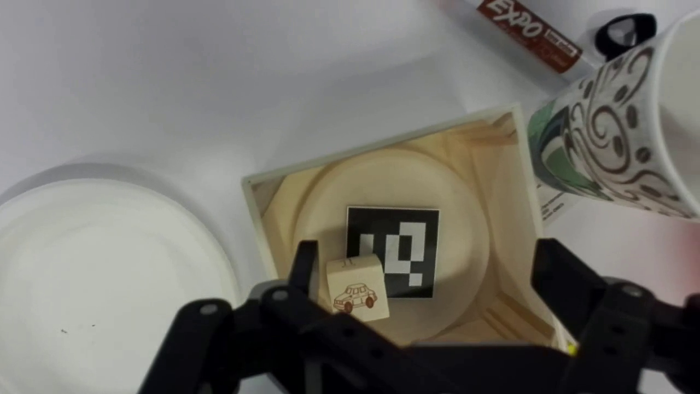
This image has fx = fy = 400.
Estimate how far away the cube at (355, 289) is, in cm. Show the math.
Physical span ≈ 2.9 cm
Endpoints: (329, 293), (384, 285)
Apparent span = √((384 - 329)² + (293 - 285)²) = 56 px
Distance = focal length · physical span / apparent span = 400 · 2.9 / 56 = 20.7 cm
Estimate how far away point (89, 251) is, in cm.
22.4
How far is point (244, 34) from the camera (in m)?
0.218
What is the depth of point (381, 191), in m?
0.230
